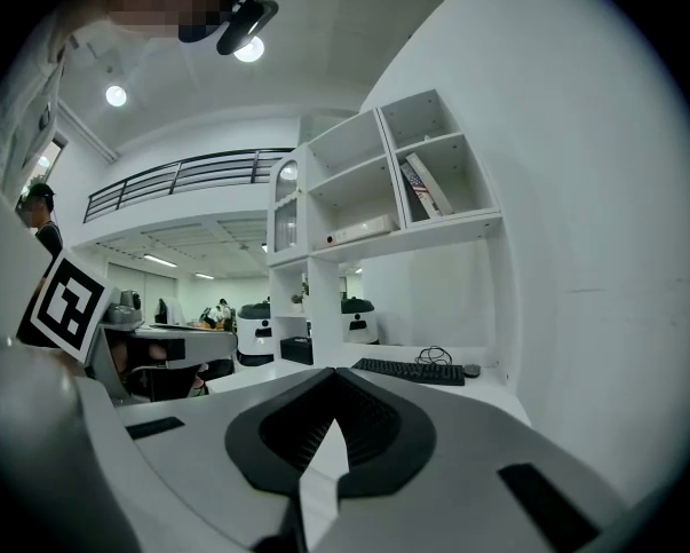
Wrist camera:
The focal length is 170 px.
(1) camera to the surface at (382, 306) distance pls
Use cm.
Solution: Approx. 164.6 cm
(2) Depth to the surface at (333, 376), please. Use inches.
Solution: Approx. 3.8 in
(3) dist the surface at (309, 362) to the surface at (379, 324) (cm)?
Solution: Approx. 110.6 cm
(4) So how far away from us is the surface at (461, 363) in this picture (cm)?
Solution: Approx. 58.9 cm
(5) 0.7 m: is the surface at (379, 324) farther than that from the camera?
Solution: Yep
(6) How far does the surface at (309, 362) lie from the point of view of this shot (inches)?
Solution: Approx. 28.8 in
